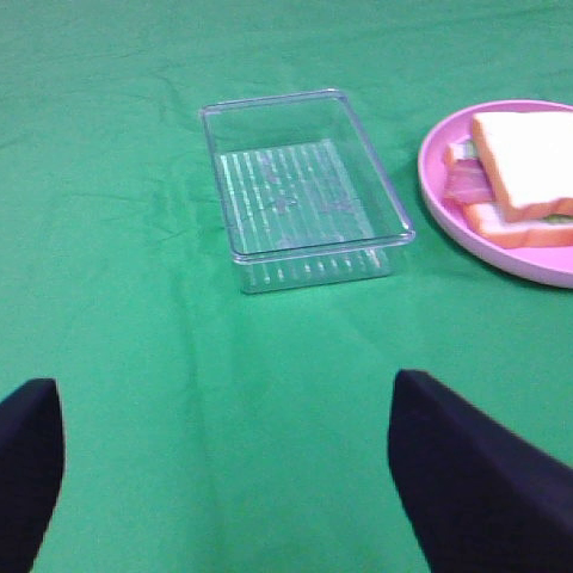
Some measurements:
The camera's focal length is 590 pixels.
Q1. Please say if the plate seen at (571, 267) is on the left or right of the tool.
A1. Right.

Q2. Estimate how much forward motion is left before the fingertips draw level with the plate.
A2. 31.6 centimetres.

